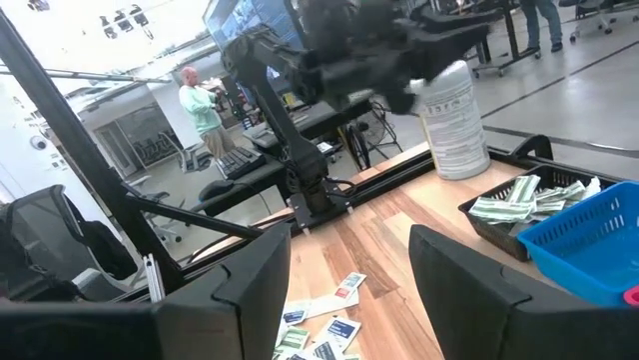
How far laterally do the gripper fingers have to travel to be aligned with the blue bin near 582,244? Measure in centimeters.
=> right: 30.3 centimetres
What is the projected distance from the fingertips to the blue bin near 582,244 along the approach direction? Measure in centimeters.
=> 23.8 centimetres
how far is the blue bin near 582,244 off the gripper line vertically in the hand cam
Measure in centimeters.
=> down: 15.1 centimetres
